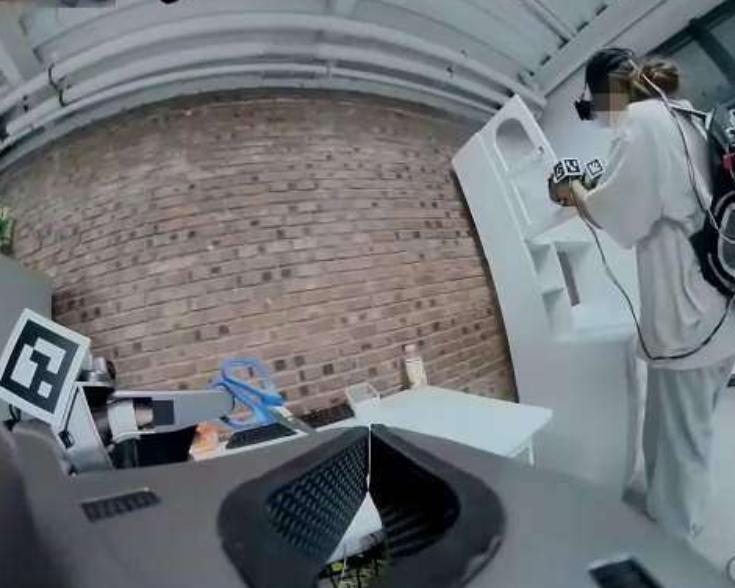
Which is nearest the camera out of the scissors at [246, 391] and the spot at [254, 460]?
spot at [254, 460]
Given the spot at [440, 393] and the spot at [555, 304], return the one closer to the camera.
spot at [440, 393]
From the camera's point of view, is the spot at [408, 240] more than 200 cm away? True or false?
False.
